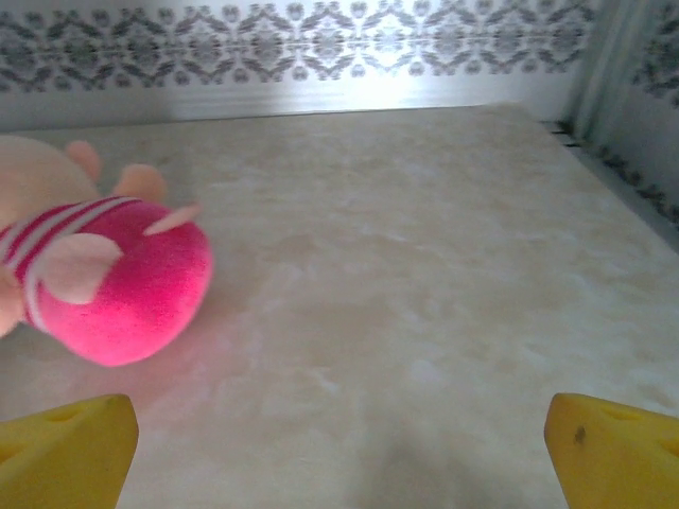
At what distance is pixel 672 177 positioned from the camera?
1.196 ft

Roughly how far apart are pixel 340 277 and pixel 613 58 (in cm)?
36.8

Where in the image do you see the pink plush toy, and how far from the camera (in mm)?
[118, 287], 177 mm

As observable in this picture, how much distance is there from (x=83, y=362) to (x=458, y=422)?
192mm

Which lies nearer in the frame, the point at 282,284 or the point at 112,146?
the point at 282,284

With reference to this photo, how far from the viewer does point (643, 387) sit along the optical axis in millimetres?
200

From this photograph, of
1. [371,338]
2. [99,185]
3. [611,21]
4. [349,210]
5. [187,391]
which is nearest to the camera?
[187,391]

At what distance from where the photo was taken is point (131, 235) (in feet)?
0.62

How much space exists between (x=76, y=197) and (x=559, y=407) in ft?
0.78

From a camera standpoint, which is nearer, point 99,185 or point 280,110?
point 99,185

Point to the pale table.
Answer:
(424, 287)

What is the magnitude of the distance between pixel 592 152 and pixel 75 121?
552mm

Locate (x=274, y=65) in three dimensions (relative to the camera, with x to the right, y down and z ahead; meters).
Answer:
(-0.065, -0.194, 0.415)

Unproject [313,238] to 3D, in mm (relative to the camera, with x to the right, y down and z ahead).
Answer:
(-18, -15, 290)

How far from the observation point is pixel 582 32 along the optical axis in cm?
41.2

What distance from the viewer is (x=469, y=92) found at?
44.6cm

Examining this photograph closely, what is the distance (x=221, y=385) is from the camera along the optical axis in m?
0.21

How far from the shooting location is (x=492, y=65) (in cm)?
42.9

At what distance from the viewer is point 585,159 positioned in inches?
15.81
